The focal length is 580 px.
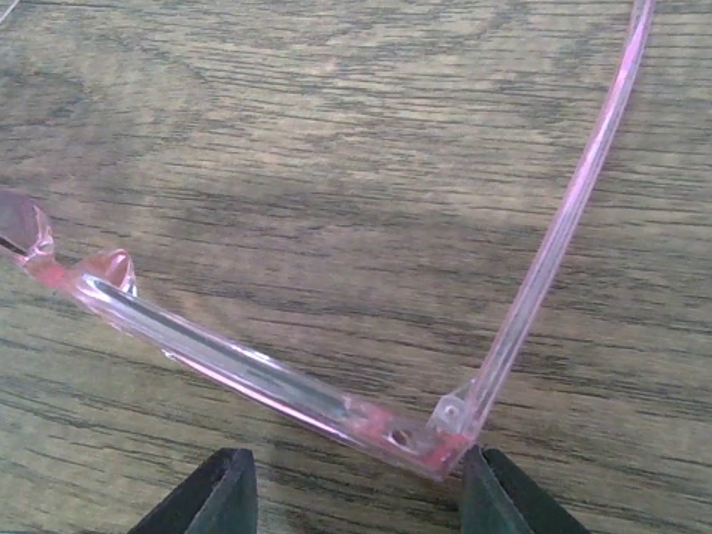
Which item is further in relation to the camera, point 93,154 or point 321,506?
point 93,154

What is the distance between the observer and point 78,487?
0.116 metres

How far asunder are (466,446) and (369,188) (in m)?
0.052

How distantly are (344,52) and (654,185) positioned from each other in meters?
0.067

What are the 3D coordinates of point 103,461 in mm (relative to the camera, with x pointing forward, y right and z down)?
(116, -51, 40)

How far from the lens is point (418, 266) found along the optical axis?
110 mm

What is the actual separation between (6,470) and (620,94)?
0.475 ft

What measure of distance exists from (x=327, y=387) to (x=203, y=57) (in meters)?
0.080

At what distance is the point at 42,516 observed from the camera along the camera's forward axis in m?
0.117

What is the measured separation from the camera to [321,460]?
0.106 meters

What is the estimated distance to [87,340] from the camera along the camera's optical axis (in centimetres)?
12.3

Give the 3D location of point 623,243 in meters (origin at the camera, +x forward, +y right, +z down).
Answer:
(0.102, 0.047, -0.004)

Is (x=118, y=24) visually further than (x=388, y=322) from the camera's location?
Yes

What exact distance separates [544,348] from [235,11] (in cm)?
10.0

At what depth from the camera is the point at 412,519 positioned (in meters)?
0.100

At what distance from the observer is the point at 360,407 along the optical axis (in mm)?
106

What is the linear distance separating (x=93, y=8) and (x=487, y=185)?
0.108 metres

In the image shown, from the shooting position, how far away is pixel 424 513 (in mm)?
100

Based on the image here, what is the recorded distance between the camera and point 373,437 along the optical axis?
0.343 feet

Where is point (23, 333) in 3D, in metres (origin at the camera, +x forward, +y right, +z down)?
(0.127, -0.074, 0.015)
